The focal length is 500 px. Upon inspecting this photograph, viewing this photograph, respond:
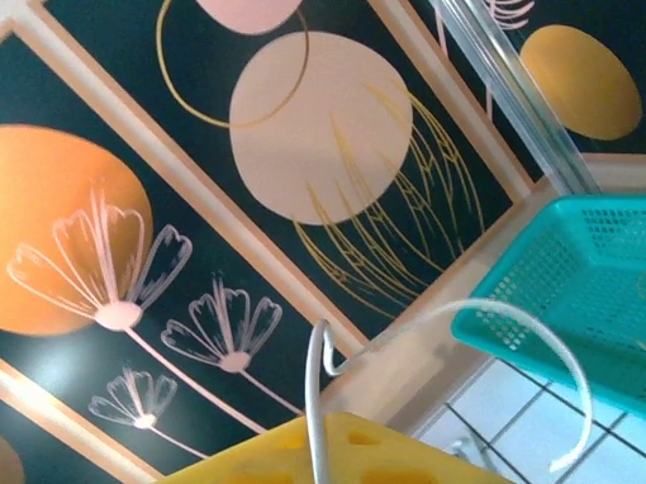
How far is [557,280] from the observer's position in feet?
2.336

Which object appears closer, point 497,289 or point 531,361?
point 531,361

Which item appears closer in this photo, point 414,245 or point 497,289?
point 497,289

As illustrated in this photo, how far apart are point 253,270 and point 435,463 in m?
0.628

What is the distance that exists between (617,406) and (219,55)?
57.1 centimetres

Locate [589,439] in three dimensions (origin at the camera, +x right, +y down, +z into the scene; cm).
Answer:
(29.0, 21.4, 53.9)

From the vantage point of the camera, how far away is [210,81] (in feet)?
2.052

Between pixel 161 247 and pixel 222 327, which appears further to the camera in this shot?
pixel 222 327

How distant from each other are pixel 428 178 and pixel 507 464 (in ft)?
1.281

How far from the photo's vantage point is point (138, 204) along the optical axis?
629 millimetres

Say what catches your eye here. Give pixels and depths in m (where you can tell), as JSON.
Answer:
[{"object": "white cable", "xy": [312, 376]}, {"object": "teal basket", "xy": [568, 316], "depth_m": 0.682}]

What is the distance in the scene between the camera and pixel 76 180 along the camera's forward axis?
23.68 inches

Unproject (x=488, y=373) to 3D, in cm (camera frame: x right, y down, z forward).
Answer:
(23.5, 18.6, 70.9)

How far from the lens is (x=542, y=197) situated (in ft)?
2.589

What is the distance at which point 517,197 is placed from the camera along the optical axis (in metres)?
0.778

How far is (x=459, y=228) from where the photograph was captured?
763 millimetres

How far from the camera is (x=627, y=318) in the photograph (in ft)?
2.018

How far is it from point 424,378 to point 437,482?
0.765m
